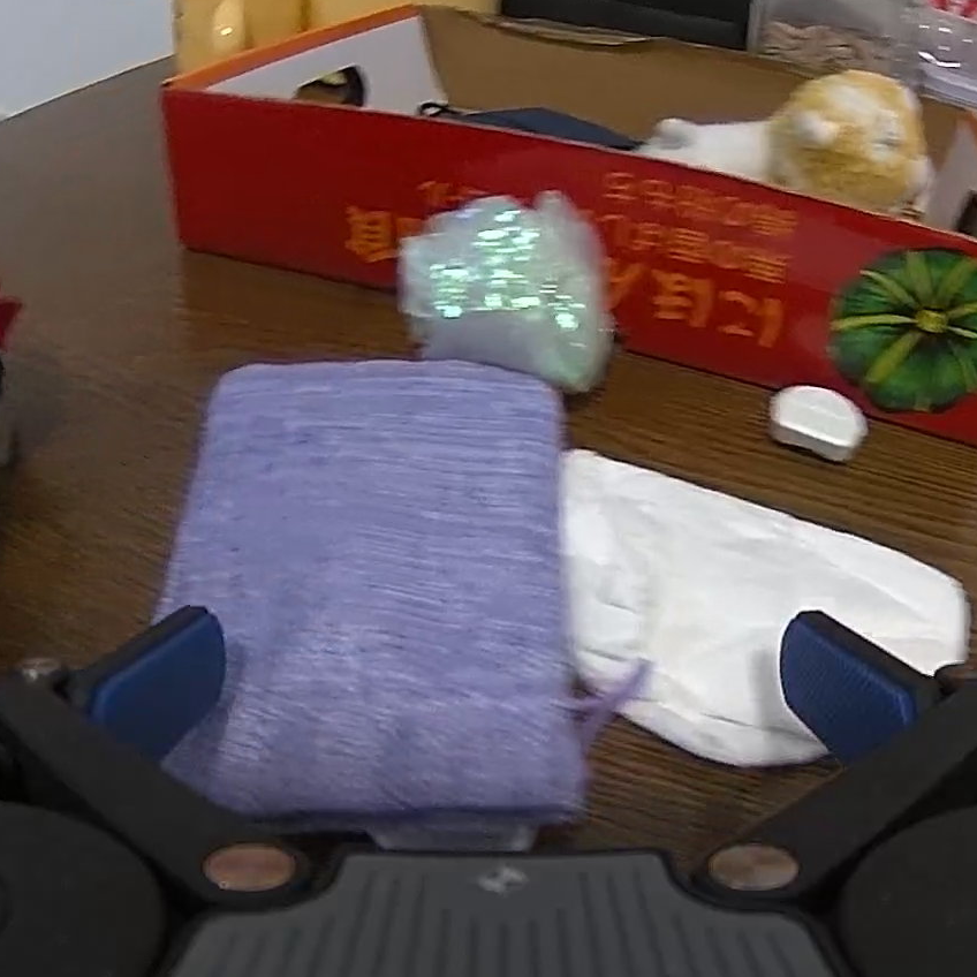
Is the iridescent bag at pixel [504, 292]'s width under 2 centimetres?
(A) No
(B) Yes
(A) No
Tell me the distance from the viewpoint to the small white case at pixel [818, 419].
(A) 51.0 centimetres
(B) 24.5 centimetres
(B) 24.5 centimetres
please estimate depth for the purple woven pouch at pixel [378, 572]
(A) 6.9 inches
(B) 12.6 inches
(A) 6.9 inches
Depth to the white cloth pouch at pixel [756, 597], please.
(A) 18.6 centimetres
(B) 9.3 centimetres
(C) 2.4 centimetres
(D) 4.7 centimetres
(A) 18.6 centimetres
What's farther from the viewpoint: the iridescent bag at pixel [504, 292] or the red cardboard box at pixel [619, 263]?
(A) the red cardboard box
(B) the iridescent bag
(A) the red cardboard box
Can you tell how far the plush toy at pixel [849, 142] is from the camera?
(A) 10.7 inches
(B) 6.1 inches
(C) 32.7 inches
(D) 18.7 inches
(A) 10.7 inches
